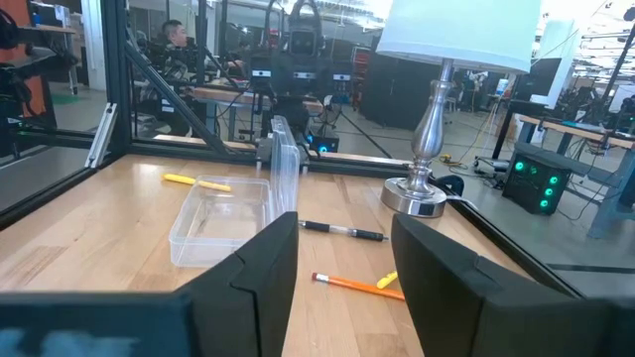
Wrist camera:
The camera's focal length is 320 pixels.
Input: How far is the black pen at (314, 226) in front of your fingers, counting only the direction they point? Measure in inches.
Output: Around 14.1 in to go.
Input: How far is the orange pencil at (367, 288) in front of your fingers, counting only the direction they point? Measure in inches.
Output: Around 8.8 in to go.
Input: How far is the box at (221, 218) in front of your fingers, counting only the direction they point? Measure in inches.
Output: Around 14.0 in to go.
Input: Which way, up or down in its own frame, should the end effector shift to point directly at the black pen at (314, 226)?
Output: In the gripper's frame, the vertical direction toward the black pen at (314, 226) is down.
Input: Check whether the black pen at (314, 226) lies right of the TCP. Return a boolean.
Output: False
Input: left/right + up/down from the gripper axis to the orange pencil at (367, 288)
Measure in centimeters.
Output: You'd move 5.0 cm to the right and 20.5 cm down.
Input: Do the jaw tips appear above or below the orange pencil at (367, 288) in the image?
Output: The jaw tips appear above the orange pencil at (367, 288) in the image.
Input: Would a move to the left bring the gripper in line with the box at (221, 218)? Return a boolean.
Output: True
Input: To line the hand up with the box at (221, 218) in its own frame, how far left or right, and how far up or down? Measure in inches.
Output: The in-plane displacement from the gripper axis to the box at (221, 218) amounts to 6.3 in to the left and 7.1 in down.
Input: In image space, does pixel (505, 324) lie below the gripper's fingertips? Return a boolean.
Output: True.
